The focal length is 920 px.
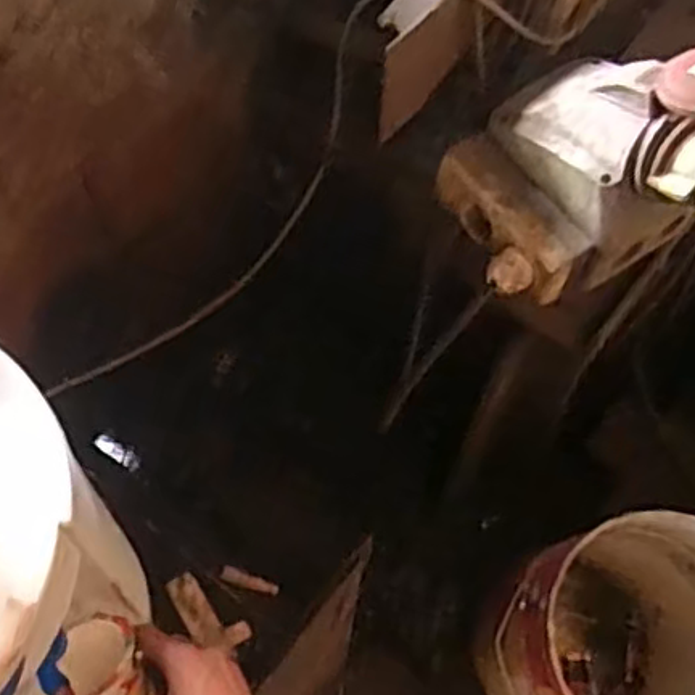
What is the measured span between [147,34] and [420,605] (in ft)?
3.004

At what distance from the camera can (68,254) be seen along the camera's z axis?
3.557 ft

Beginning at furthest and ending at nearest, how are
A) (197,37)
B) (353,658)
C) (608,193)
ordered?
(353,658) > (197,37) > (608,193)

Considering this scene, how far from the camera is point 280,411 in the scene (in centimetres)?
152.5

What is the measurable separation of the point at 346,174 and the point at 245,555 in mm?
641

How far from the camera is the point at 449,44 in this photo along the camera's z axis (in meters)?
0.753

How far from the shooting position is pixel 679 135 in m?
0.644

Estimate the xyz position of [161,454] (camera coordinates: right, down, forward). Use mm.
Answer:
(-321, 185, 1543)

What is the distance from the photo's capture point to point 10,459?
20.04 inches

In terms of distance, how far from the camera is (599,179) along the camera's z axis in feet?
2.240

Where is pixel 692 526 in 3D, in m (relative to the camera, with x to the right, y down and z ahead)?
(0.410, 0.218, 1.123)

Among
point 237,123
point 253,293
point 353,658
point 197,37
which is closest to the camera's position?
point 197,37

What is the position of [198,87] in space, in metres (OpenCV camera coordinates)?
(-0.177, -0.300, 1.095)

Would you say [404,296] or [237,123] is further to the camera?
[404,296]

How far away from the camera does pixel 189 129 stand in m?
1.127

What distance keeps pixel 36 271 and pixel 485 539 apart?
0.783m

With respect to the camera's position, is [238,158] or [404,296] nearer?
[238,158]

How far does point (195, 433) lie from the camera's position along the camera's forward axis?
1.541 metres

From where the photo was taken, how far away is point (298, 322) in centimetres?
150.5

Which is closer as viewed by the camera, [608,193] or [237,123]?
[608,193]

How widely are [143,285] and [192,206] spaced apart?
12.4 cm

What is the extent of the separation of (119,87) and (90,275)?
27.0cm

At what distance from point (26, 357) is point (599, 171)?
28.93 inches
